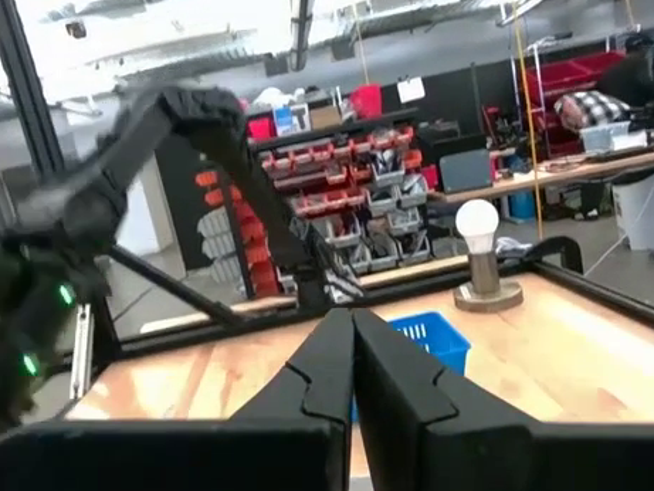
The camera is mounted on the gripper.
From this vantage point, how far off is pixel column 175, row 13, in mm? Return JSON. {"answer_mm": 3862}
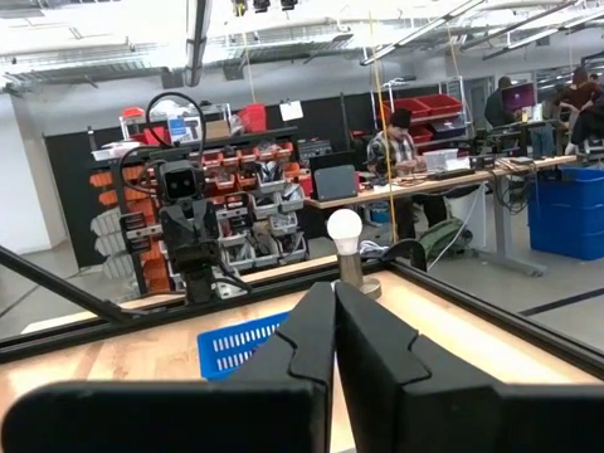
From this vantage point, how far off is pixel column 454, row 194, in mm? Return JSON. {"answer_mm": 3256}
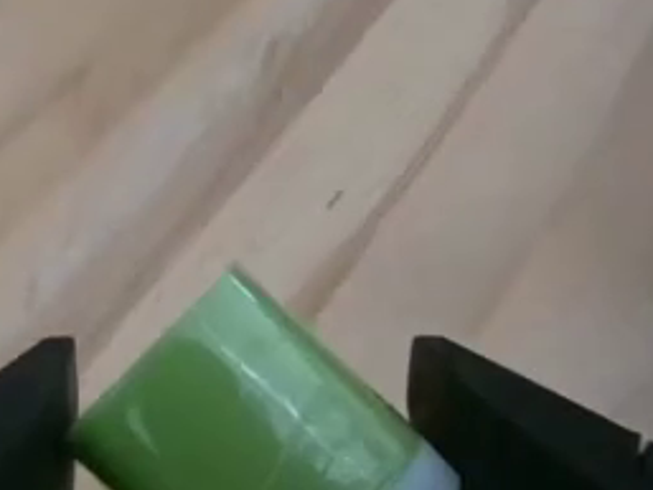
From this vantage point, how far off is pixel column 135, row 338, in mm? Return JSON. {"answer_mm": 246}
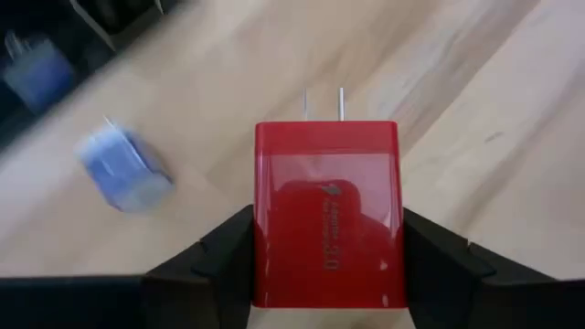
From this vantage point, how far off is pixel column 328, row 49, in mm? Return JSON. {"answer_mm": 183}
